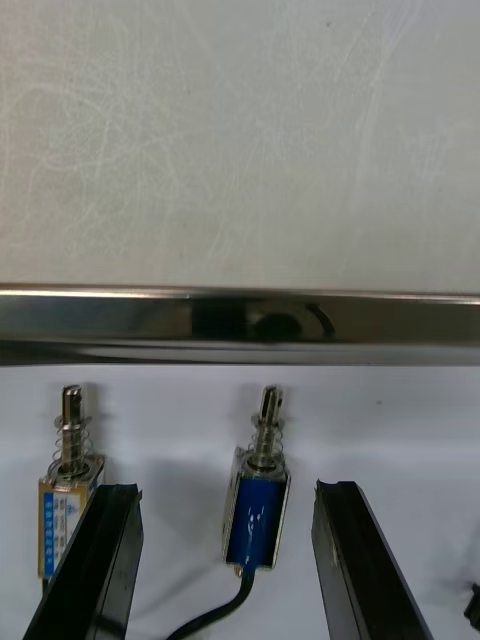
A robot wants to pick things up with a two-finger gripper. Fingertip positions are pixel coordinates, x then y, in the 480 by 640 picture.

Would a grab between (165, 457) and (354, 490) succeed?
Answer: Yes

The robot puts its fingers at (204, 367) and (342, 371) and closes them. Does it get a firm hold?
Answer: No

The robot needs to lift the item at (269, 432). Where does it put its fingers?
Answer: [[190, 496], [321, 506]]

